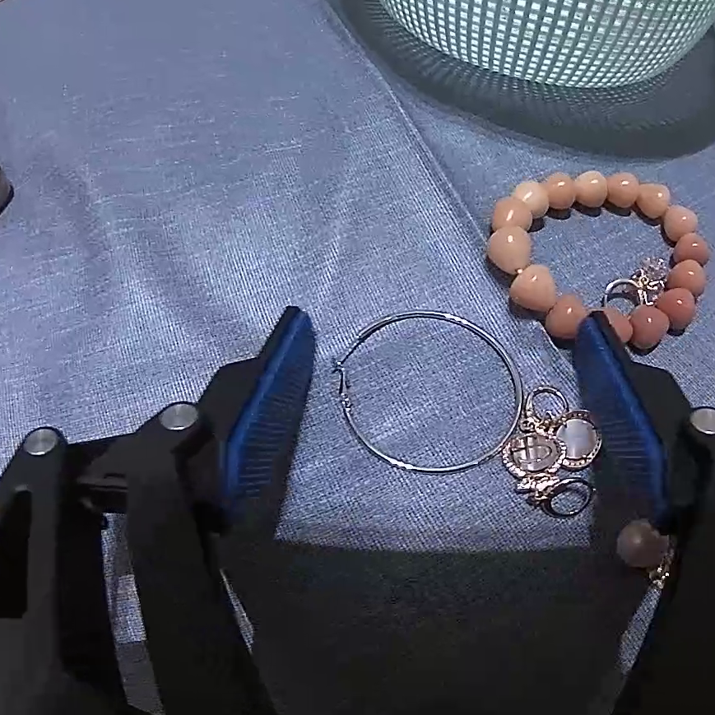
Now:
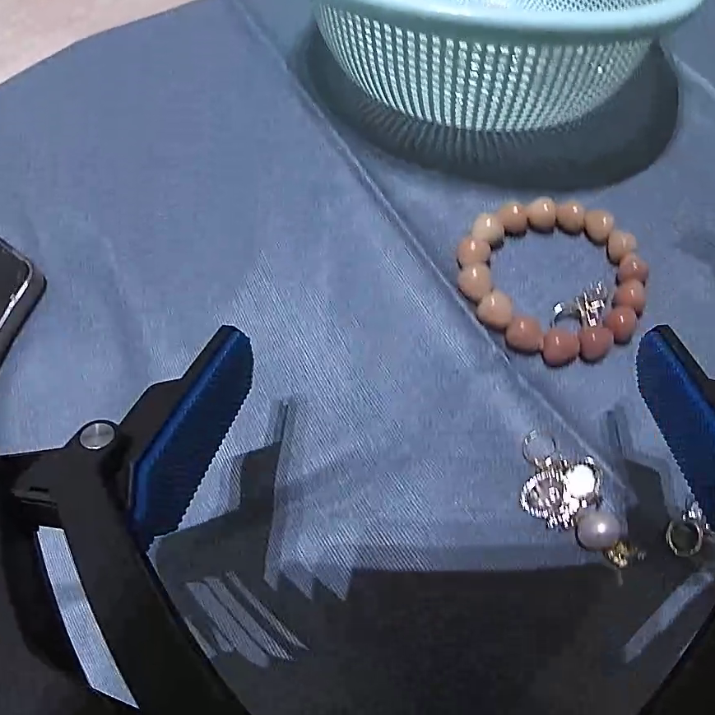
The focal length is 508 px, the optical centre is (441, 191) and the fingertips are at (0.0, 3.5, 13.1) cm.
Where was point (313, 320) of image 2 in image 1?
[318, 268]
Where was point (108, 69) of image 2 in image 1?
out of view
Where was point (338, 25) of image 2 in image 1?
out of view
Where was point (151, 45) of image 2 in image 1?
out of view
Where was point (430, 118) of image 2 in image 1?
[476, 61]
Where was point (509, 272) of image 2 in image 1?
[553, 239]
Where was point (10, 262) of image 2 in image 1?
out of view
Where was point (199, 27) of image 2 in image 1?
out of view
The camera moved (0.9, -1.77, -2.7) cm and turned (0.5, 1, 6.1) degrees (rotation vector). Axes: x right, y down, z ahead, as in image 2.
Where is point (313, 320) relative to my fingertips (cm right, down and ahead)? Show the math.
Match in image 1: (318, 268)
Lens distortion: too large to triangulate
Depth ≈ 15.8 cm
Right of the camera ≈ -4.2 cm
Down from the camera ≈ 4.2 cm
From the fingertips = (right, down, depth) − fingertips = (-4.2, 4.2, 15.8) − (0.0, 3.5, 13.1) = (-4.2, 0.7, 2.7) cm
Between the fingers? no
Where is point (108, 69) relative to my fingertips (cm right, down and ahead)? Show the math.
Match in image 1: out of view, so can't triangulate
Depth ≈ 24.2 cm
Right of the camera ≈ -19.3 cm
Down from the camera ≈ -7.1 cm
From the fingertips = (right, down, depth) − fingertips = (-19.3, -7.1, 24.2) − (0.0, 3.5, 13.1) = (-19.3, -10.6, 11.1) cm
Between the fingers? no
